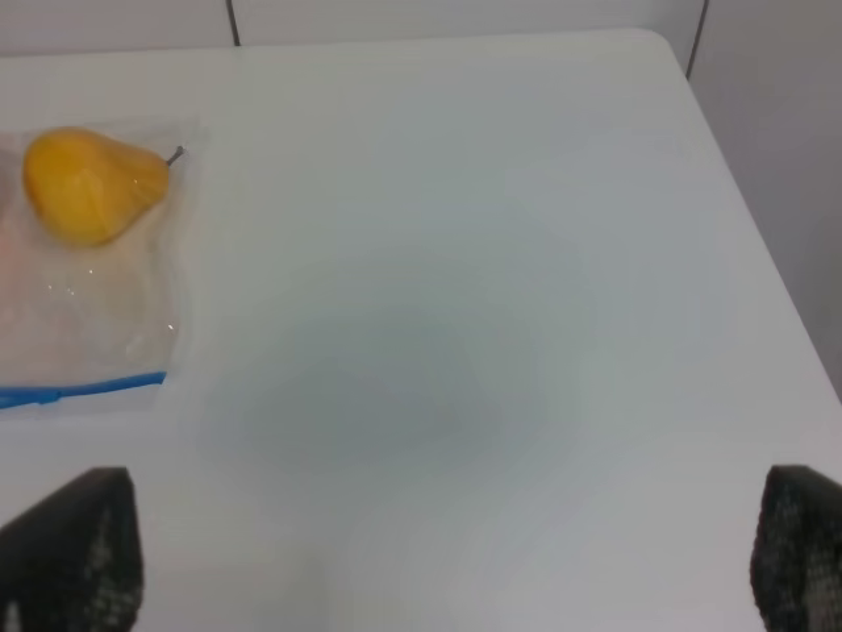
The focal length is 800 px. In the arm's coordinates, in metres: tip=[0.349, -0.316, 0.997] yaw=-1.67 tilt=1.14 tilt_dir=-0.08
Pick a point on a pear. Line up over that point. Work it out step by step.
Pear: pixel (94, 183)
Spot straight below the gripper: below the image
Offset right in the image ≈ -0.186 m
Offset up in the image ≈ 0.314 m
Image right, in the arm's axes = (cos(yaw), sin(yaw)) = (cos(-1.67), sin(-1.67)) = (-0.099, -0.995)
Image up, in the arm's axes = (-sin(yaw), cos(yaw)) = (0.995, -0.099)
Move = offset right * image right + offset up * image up = -0.186 * (-0.099, -0.995) + 0.314 * (0.995, -0.099) = (0.331, 0.154) m
Goal = tip + move = (0.349, -0.316) + (0.331, 0.154) = (0.680, -0.162) m
Length of the move = sqrt(0.331^2 + 0.154^2) = 0.365 m
Lined up before the move (within 0.02 m)? 0.365 >= 0.02, so no
